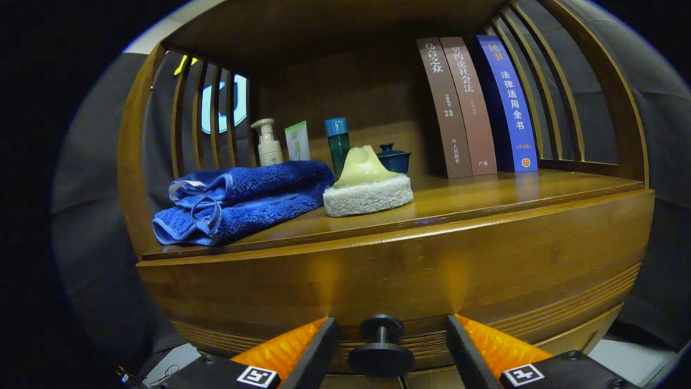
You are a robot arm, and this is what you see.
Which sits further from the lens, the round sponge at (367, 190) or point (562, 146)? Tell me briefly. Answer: Point (562, 146) lies farther out.
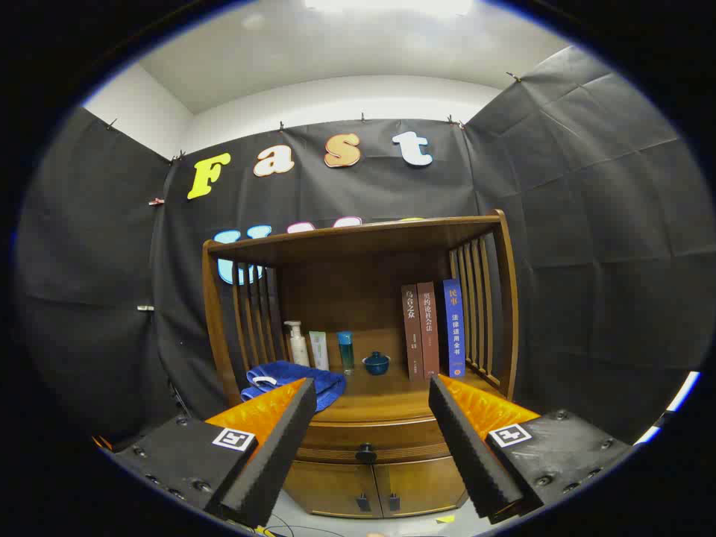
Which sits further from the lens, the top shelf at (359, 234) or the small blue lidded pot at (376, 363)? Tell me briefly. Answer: The small blue lidded pot lies farther out.
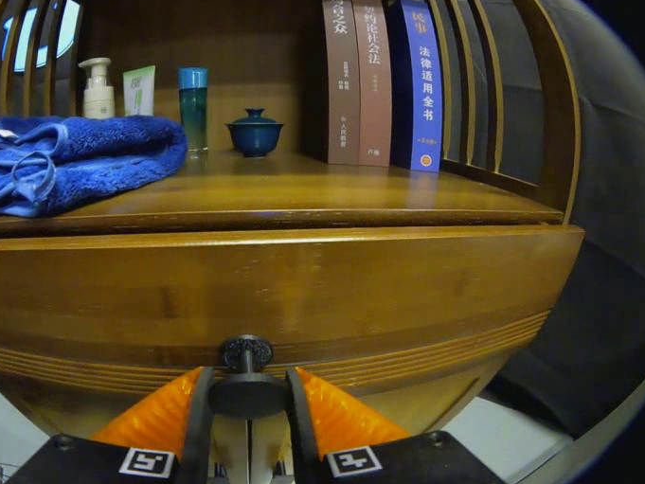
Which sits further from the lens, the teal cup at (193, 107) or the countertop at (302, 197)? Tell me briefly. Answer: The teal cup lies farther out.
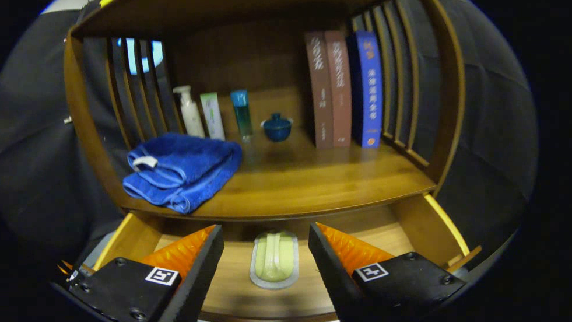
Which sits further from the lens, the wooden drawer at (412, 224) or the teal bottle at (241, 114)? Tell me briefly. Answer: The teal bottle lies farther out.
